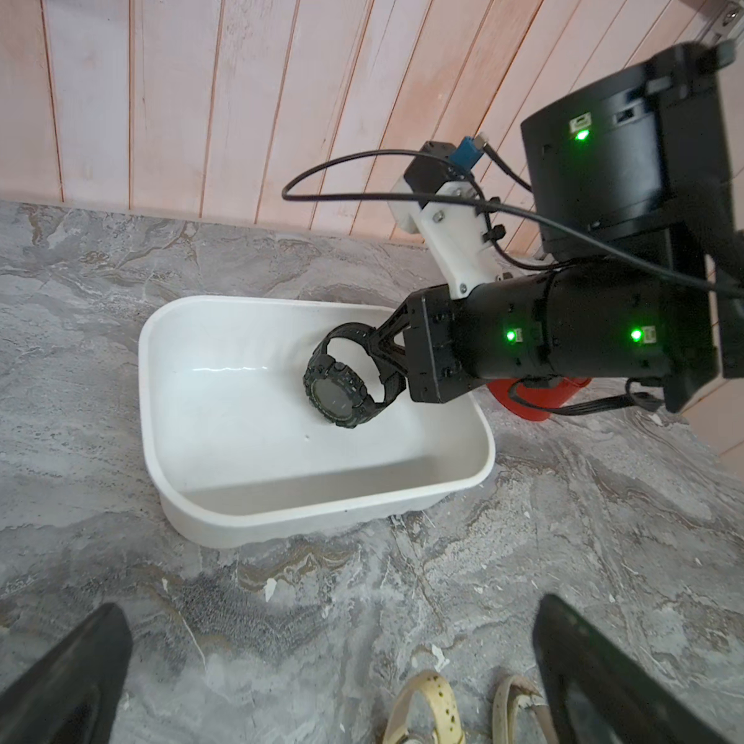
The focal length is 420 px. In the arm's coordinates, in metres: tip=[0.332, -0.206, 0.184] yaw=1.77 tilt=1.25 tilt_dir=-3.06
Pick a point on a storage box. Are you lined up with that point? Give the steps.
Storage box: at (293, 516)
Going straight down, the gripper lands at: (223, 720)
Offset right in the picture ≈ 0.014 m
Offset up in the picture ≈ 0.075 m
Picture right, in the arm's axes = (cos(yaw), sin(yaw)) = (cos(1.77), sin(1.77)) = (-0.198, 0.980)
Picture up, in the arm's axes = (-sin(yaw), cos(yaw)) = (-0.980, -0.198)
Move = offset right * picture right + offset up * picture up = 0.014 * (-0.198, 0.980) + 0.075 * (-0.980, -0.198) = (-0.076, -0.001) m
Goal = tip + move = (0.332, -0.206) + (-0.076, -0.001) = (0.256, -0.207) m
Distance to move = sqrt((-0.076)^2 + (-0.001)^2) = 0.076 m
Lined up (within 0.02 m)? 0.076 >= 0.02, so no
